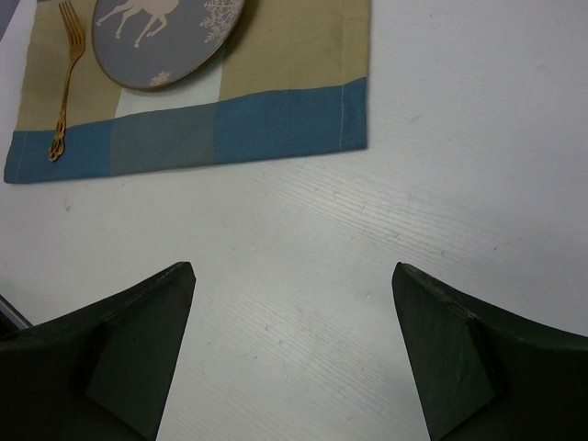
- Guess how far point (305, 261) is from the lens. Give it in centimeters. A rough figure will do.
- Measured from the camera, point (305, 261) is 31 centimeters away.
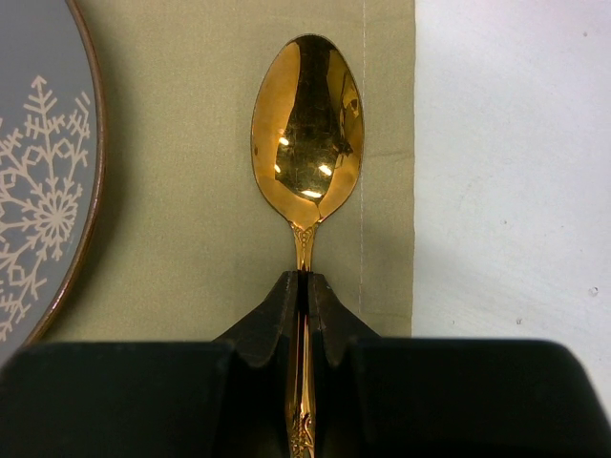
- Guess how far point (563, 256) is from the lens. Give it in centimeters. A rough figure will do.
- Measured from the camera, point (563, 256) is 17 centimeters away.
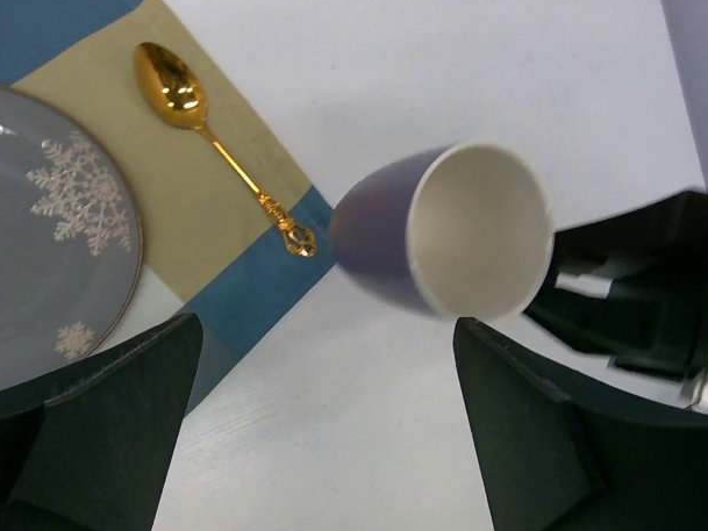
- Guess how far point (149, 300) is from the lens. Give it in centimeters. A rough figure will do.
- Measured from the camera, point (149, 300) is 34 centimeters away.
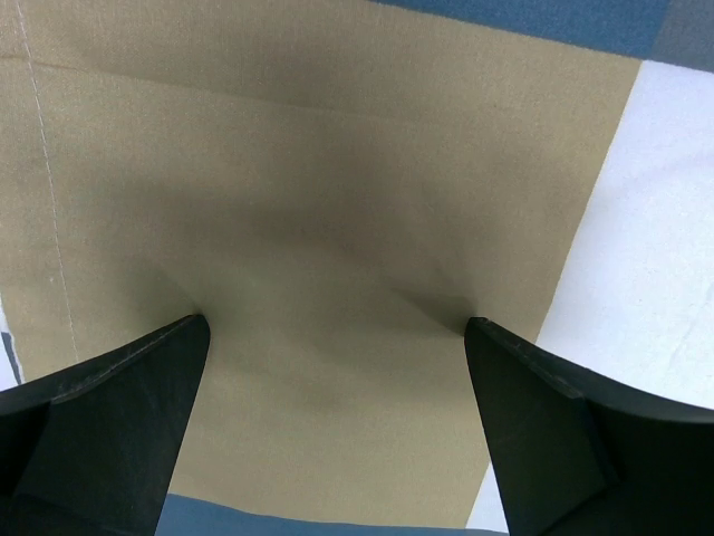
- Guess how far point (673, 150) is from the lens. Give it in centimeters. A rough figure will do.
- Measured from the camera, point (673, 150) is 12 centimeters away.
